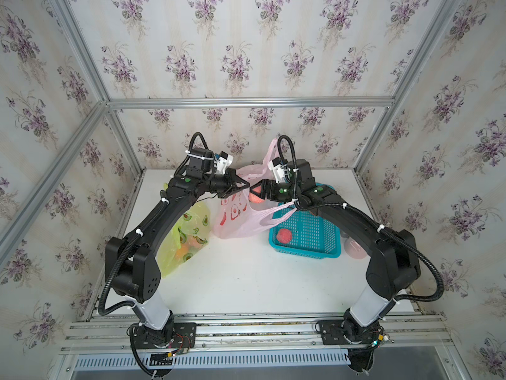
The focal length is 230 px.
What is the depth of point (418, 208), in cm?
88.4
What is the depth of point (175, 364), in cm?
69.5
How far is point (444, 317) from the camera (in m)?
0.77
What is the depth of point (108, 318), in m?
0.80
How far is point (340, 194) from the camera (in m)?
1.12
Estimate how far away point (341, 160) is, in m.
1.24
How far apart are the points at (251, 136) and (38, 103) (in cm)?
77.4
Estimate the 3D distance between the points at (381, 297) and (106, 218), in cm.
100.6
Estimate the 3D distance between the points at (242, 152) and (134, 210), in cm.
58.2
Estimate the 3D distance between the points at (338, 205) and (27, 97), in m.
0.87
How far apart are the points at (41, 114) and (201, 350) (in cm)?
84.8
